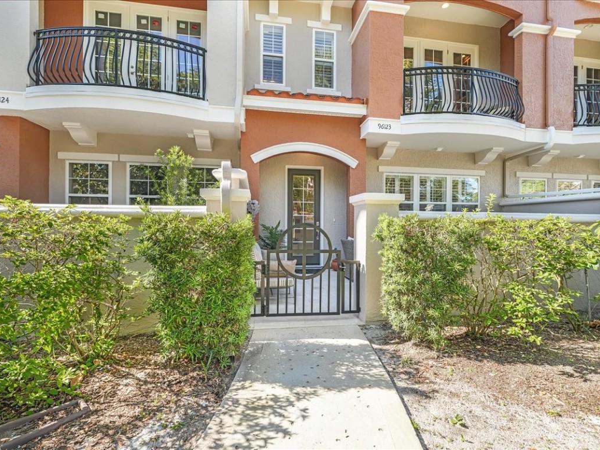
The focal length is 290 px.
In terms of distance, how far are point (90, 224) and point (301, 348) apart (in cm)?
261

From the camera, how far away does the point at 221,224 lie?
3.04 metres

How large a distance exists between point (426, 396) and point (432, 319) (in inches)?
38.9

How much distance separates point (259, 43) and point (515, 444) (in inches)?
353

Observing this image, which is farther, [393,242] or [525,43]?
[525,43]

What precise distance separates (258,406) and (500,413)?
201 cm

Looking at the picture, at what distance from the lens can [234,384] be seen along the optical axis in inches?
108

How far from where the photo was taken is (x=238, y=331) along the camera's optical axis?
3062 mm

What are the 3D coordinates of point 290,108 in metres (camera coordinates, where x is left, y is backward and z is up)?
(0.20, -6.67, 2.67)

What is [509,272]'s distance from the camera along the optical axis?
11.9 ft

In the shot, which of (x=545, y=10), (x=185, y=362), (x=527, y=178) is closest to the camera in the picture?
(x=185, y=362)

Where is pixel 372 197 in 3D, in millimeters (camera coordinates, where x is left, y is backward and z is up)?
(-1015, -4030, 388)

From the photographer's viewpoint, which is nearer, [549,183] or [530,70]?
[530,70]

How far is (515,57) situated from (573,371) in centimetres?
804

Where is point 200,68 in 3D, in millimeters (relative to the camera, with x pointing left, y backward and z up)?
(2215, -6567, 3497)

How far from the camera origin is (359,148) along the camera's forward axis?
7234mm

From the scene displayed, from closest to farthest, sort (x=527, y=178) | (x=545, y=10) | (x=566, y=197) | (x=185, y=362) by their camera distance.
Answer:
(x=185, y=362) → (x=566, y=197) → (x=545, y=10) → (x=527, y=178)

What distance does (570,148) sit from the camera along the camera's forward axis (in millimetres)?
7758

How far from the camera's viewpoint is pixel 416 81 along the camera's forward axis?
7.17m

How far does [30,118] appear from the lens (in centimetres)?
632

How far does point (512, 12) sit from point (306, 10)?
5293mm

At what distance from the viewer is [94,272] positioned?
2.91 meters

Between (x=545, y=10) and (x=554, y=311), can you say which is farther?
(x=545, y=10)
